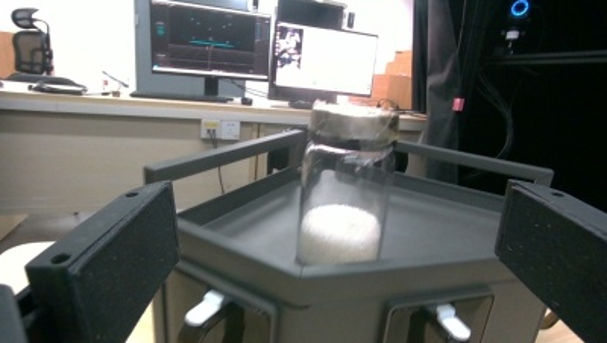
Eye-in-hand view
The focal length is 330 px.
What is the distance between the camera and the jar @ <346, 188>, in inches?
Looks like 8.9 in.
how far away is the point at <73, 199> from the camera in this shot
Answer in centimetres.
The depth is 140.1 cm.
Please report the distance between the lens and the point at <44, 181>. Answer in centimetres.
The point at <44, 181> sits about 134.5 cm away.
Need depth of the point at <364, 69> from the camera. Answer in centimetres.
Roughly 194.6 cm from the viewpoint.
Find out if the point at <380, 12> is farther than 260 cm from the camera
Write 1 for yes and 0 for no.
1
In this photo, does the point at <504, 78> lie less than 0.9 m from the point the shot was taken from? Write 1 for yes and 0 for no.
0
